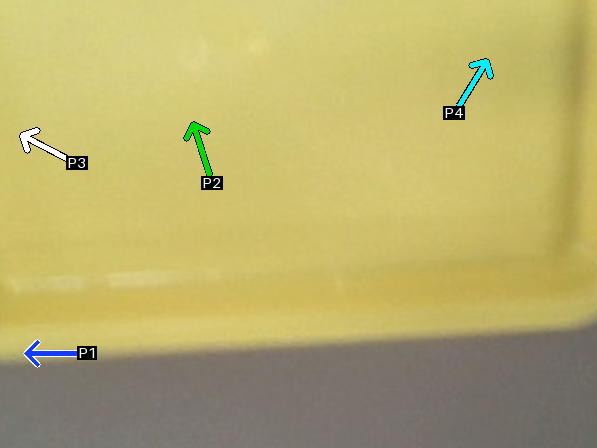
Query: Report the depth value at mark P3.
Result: Approximately 41.9 centimeters
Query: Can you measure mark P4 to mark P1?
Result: Approximately 25.0 centimeters
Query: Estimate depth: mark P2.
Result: Approximately 41.5 centimeters
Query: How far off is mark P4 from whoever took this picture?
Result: Approximately 40.2 centimeters
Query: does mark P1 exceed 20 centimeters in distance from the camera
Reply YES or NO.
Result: YES
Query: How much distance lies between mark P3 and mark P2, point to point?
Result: Approximately 8.0 centimeters
